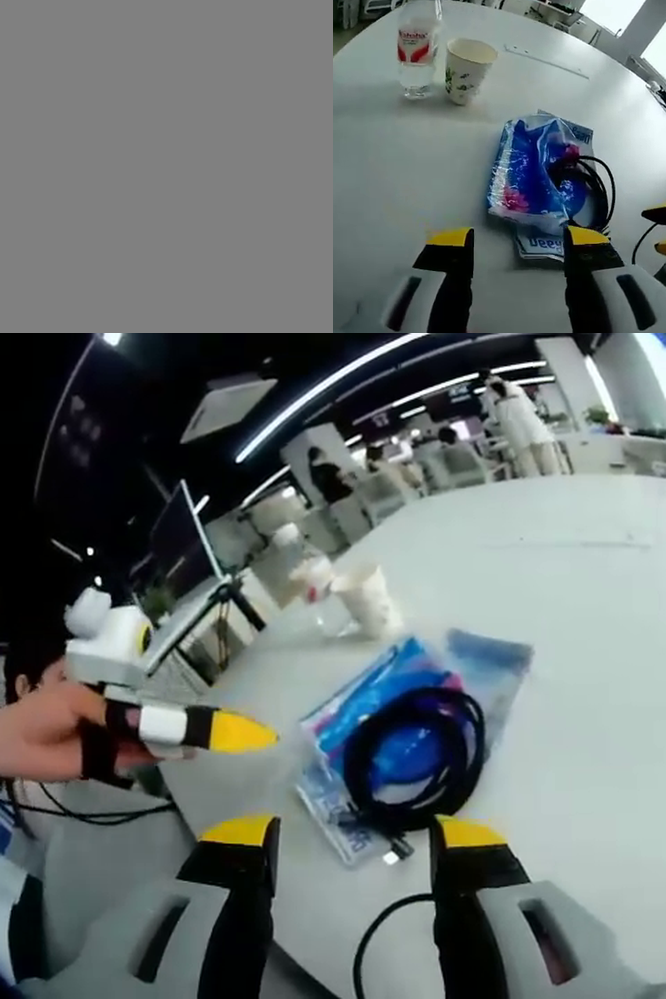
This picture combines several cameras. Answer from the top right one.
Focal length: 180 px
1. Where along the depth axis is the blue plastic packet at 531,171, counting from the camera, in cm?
Its depth is about 19.5 centimeters.
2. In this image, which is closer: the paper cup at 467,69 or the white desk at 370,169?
The white desk is nearer the lens.
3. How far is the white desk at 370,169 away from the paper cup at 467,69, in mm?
My estimate is 162 millimeters.
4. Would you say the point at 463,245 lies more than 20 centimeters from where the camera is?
nope
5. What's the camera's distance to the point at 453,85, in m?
0.214 meters.
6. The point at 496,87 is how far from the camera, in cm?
29.2 centimeters from the camera.
